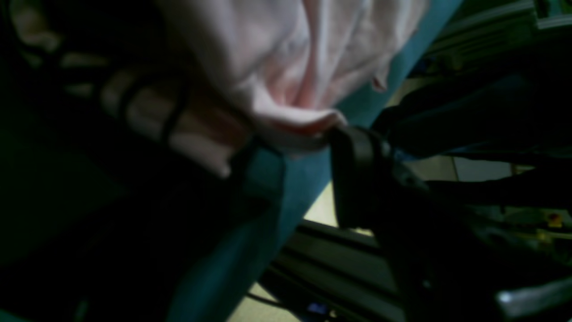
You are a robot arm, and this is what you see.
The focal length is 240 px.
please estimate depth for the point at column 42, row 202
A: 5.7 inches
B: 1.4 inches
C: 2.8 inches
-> C
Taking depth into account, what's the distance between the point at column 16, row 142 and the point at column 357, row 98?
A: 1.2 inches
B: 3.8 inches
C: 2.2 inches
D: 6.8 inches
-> D
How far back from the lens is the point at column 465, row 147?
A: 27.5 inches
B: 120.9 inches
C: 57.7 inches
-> A
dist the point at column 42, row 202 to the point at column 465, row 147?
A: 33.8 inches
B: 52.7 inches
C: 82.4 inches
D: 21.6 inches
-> A
